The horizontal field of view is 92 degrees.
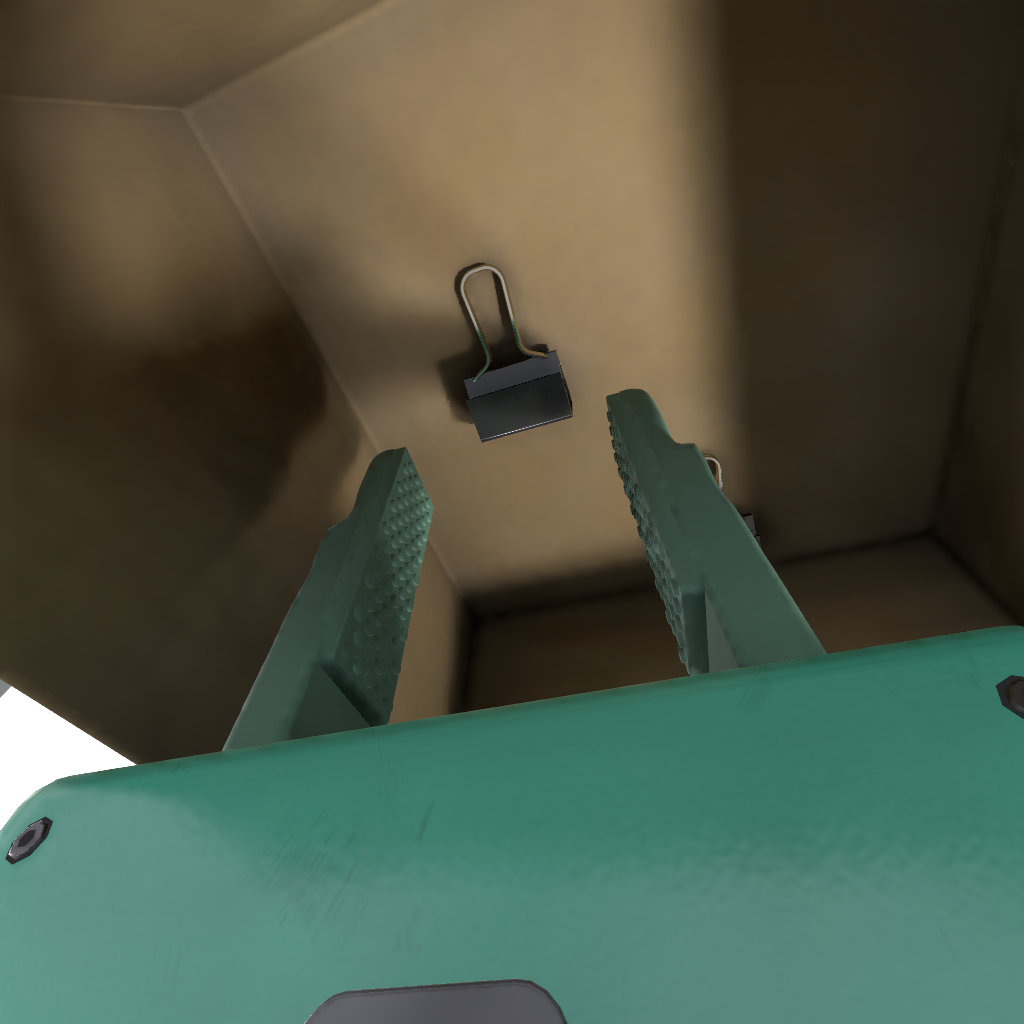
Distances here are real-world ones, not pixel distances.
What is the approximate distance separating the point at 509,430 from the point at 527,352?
1.01 inches

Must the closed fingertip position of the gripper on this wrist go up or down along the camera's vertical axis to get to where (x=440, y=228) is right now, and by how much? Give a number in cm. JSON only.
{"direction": "up", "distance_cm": 6.2}

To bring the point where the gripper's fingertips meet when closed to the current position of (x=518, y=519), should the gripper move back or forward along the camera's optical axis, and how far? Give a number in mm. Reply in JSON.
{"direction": "forward", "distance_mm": 64}

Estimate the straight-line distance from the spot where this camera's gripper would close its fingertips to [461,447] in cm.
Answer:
4.8

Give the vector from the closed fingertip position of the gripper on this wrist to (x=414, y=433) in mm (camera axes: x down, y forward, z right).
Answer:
(-9, 41, -37)

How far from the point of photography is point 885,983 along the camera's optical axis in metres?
0.03

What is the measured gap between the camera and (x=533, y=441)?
186mm

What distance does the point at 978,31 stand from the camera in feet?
0.37

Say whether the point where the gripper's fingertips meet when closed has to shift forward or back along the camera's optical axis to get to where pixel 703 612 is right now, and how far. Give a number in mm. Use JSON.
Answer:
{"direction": "back", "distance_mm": 71}

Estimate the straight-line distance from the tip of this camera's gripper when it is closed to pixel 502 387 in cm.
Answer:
2.8

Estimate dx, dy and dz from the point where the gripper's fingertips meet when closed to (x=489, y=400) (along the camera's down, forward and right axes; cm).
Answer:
(-1.5, 1.6, -0.8)

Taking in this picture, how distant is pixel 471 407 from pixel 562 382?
3.1cm

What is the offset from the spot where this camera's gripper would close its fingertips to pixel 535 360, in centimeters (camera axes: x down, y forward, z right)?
(-2.8, 1.5, 0.7)

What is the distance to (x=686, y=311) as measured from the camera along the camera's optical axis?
155 millimetres

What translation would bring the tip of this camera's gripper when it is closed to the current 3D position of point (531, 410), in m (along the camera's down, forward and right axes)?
(-0.012, 0.016, 0.006)

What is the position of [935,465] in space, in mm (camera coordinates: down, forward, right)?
(-17, 183, 157)

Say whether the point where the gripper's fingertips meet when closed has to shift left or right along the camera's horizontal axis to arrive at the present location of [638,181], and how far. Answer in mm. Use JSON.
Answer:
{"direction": "right", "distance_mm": 34}

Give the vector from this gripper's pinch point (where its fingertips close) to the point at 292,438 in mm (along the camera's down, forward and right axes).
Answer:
(0, -2, -64)

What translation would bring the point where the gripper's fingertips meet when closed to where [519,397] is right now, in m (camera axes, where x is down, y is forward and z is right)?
(-0.016, 0.014, 0.002)

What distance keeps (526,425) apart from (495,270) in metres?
0.05
